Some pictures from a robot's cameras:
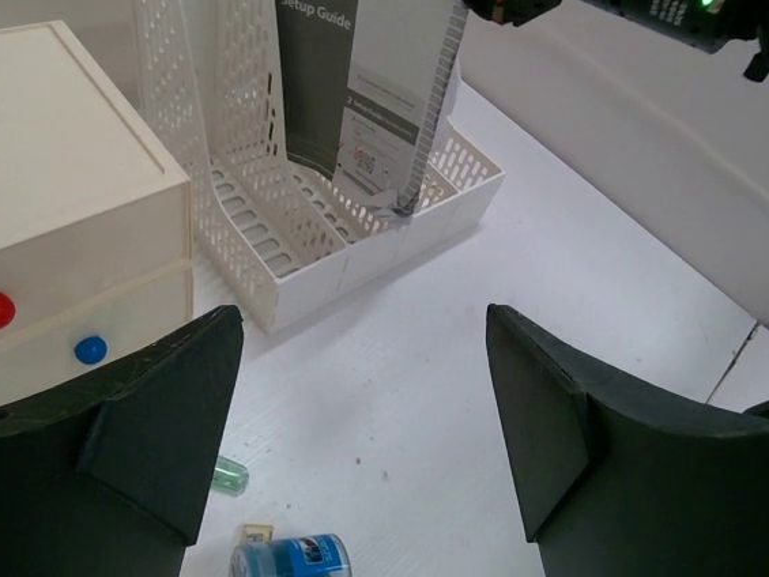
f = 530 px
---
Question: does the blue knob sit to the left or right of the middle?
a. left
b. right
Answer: a.

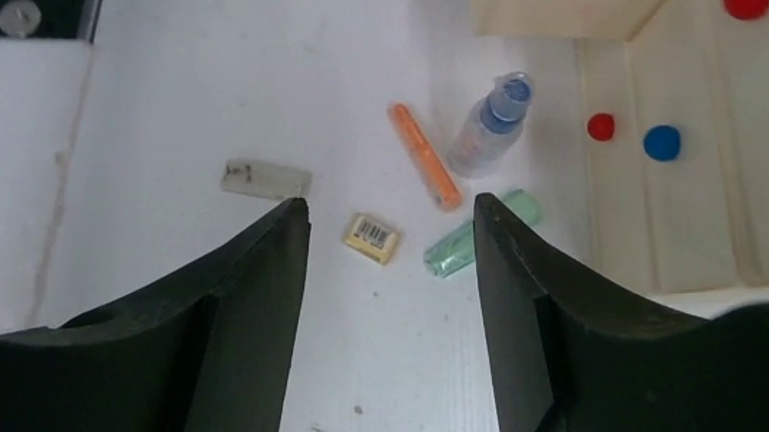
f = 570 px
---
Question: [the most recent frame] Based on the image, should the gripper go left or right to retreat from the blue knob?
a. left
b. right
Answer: a.

